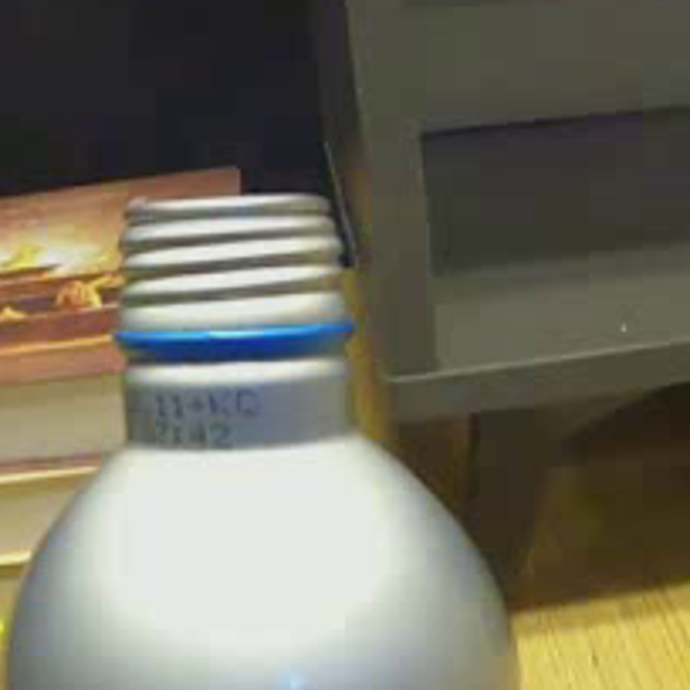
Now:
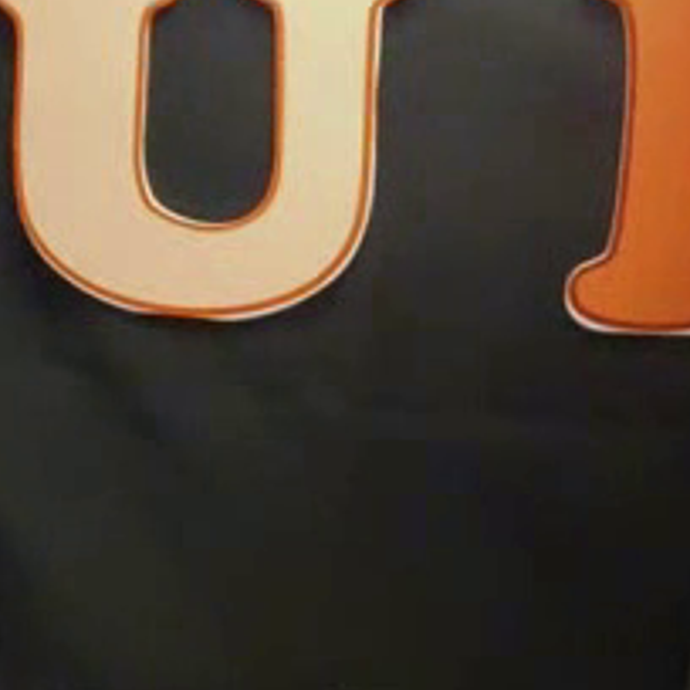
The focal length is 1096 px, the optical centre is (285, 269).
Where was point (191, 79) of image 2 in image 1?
out of view
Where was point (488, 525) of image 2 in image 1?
[113, 37]
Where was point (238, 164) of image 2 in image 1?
out of view
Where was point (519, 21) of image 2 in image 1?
out of view
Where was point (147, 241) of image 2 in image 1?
out of view
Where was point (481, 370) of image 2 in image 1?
out of view
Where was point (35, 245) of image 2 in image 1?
out of view
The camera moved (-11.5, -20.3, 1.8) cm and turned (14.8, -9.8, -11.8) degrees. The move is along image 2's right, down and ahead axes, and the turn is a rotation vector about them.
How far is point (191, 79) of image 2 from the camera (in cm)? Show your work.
In image 1: out of view, so can't triangulate
Depth ≈ 77.8 cm
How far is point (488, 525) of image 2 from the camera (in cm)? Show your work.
In image 1: (113, 37)
Lens distortion: too large to triangulate
Depth ≈ 75.6 cm
